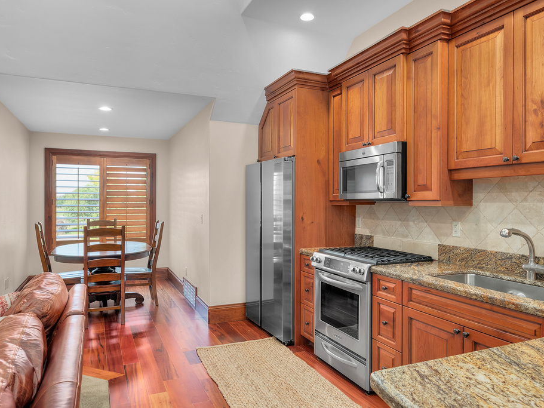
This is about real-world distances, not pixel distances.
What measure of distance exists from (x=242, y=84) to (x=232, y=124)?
1.82 ft

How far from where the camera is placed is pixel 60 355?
123cm

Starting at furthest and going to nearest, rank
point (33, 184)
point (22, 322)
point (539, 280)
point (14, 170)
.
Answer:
1. point (33, 184)
2. point (14, 170)
3. point (539, 280)
4. point (22, 322)

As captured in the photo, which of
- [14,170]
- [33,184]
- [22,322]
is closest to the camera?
[22,322]

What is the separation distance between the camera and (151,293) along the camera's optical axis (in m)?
4.73

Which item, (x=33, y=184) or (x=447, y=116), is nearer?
(x=447, y=116)

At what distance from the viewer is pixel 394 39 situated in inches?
103

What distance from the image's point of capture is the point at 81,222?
20.0 feet

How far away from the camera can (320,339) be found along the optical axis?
304 cm

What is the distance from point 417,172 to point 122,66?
2.63m

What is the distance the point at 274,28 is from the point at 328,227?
182 centimetres

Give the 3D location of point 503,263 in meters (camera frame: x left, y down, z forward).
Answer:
(-1.45, 0.37, 2.34)

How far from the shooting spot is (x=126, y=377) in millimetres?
2801

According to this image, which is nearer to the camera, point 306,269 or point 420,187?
point 420,187

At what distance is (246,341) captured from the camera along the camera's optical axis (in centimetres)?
350

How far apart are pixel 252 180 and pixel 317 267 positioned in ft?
4.46

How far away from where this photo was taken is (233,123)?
4188 mm

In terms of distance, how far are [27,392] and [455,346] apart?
192cm

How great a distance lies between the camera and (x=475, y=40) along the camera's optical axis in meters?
2.24

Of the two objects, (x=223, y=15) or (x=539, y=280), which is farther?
(x=223, y=15)

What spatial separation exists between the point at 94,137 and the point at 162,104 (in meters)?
2.48

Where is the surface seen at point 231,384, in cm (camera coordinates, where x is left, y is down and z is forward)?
(29, 130, 268)

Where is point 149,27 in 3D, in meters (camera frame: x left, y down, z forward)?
(0.96, -1.39, 2.92)
